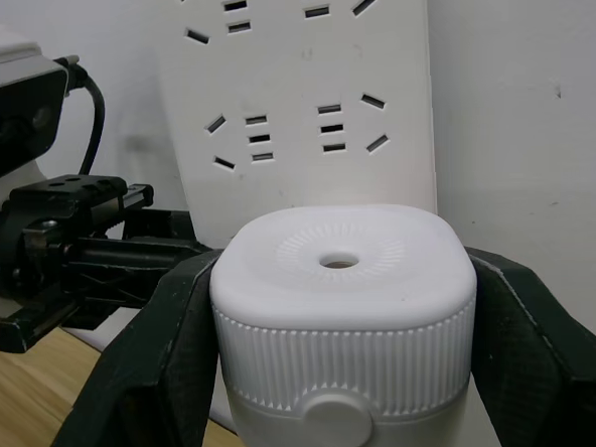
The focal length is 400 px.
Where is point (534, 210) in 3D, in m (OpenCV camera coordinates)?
(0.096, -0.005, 0.156)

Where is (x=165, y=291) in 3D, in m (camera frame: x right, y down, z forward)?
(-0.025, 0.013, 0.075)

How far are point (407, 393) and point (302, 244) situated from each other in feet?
0.133

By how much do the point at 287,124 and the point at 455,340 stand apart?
7.4cm

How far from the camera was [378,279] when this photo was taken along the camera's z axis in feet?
0.247

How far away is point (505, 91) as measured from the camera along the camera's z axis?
144 mm

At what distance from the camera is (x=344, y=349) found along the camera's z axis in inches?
2.64

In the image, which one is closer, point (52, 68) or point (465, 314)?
point (465, 314)

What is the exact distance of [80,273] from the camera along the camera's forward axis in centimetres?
13.4

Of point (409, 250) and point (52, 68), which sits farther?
point (52, 68)

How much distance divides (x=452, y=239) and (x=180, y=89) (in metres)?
0.087

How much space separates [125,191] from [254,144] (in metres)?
0.082

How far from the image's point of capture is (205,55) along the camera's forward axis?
0.365 feet

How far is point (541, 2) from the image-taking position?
129mm

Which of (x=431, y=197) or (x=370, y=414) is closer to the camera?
(x=370, y=414)

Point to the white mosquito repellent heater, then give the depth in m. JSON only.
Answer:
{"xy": [344, 291], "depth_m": 0.071}

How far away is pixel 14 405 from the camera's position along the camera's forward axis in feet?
1.232

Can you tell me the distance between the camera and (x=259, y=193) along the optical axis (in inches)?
4.92
